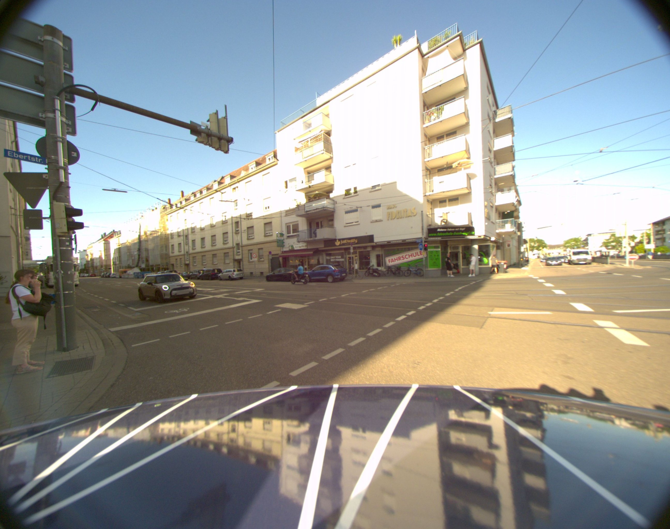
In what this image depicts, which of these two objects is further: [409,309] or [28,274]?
[28,274]

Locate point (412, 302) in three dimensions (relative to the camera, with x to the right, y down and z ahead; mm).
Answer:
(2777, 1301, 8581)

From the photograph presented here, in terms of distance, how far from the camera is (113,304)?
13.0 metres

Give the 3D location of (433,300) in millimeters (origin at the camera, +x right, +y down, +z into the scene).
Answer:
(3677, 1255, 8913)

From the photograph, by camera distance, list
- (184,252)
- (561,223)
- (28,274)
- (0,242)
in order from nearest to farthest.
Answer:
(0,242) → (28,274) → (561,223) → (184,252)

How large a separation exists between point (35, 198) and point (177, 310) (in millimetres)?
6297

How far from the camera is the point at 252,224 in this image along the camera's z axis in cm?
3302

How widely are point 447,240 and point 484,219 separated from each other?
4.18m

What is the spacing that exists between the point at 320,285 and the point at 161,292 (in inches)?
364

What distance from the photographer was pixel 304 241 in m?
24.8

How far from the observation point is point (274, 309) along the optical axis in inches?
345

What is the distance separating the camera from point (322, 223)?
2976 cm

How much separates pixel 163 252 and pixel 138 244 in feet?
58.2

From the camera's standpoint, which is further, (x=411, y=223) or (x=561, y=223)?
(x=561, y=223)

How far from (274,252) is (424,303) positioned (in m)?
24.8

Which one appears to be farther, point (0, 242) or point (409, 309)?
point (0, 242)

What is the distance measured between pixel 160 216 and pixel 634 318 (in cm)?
6703

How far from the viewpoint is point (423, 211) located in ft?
61.0

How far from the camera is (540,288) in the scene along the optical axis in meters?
10.5

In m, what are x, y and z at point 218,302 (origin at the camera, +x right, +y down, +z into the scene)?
(-5.68, 1.72, 11.35)

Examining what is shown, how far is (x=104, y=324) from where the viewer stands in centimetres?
816

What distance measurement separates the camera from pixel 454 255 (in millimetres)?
26464

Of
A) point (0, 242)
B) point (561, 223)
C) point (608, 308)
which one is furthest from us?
point (561, 223)
